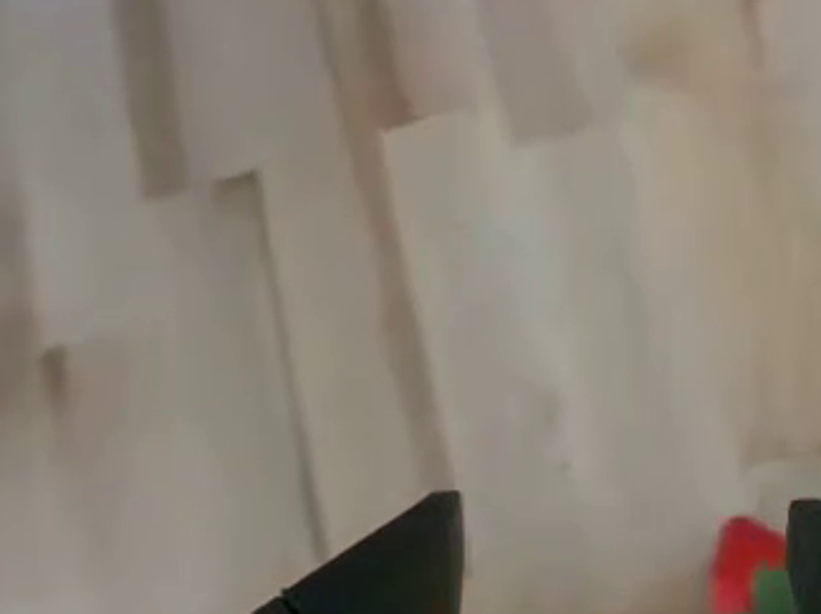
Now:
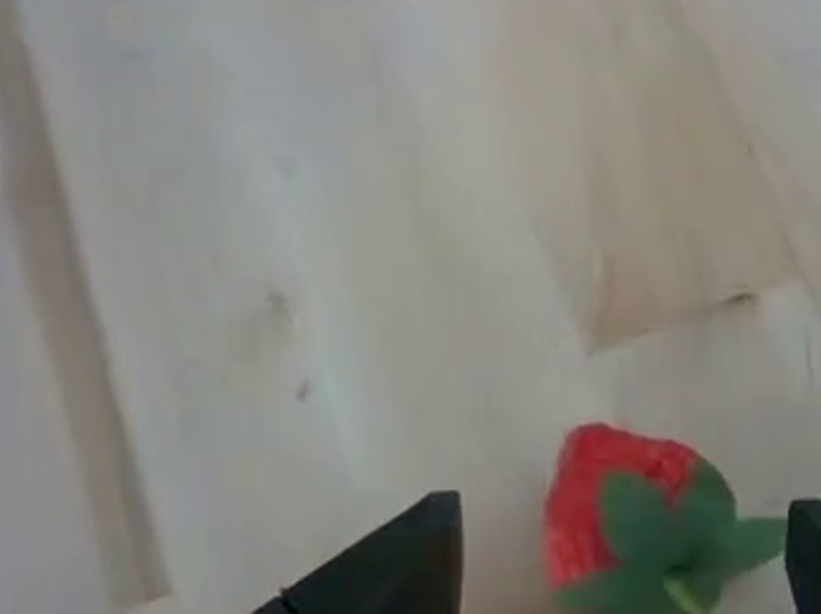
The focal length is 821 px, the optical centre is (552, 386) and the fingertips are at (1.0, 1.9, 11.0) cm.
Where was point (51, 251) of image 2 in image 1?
[407, 361]
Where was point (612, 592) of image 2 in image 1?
out of view
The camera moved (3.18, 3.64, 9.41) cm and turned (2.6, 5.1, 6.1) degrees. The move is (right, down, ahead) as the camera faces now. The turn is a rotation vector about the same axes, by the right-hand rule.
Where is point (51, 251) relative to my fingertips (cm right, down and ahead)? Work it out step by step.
Same point in image 1: (407, 361)
Lens distortion: small
Without the rotation = (407, 361) rotated by (-2.6, -5.1, -6.1) degrees = (330, 418)
Disparity in x = 330 - 51 = 279 px
Pixels from centre = 330 - 552 = -222 px
Depth = (focal length · move right - pixels from centre · move ahead) / disparity = (821 · 3.18 - (-222) · 9.41) / 279 = (2610.78 - (-2089.02)) / 279 = 4699.8 / 279 = 16.8 cm
Right of the camera ≈ -10.4 cm
Down from the camera ≈ -2.8 cm
From the fingertips = (right, down, depth) - fingertips = (-10.4, -2.8, 16.8) - (1.0, 1.9, 11.0) = (-11.4, -4.7, 5.8) cm
Between the fingers? no
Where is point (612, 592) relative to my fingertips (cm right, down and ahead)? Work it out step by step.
Same point in image 1: out of view, so can't triangulate
Estimated depth ≈ 11.9 cm
Right of the camera = (x - centre x) · depth / focal length = (612 - 552) · 11.9 / 821 = 0.9 cm
Down from the camera = (y - centre y) · depth / focal length = (592 - 386) · 11.9 / 821 = 3.0 cm
From the fingertips = (right, down, depth) - fingertips = (0.9, 3.0, 11.9) - (1.0, 1.9, 11.0) = (-0.1, 1.1, 0.9) cm
Between the fingers? maybe
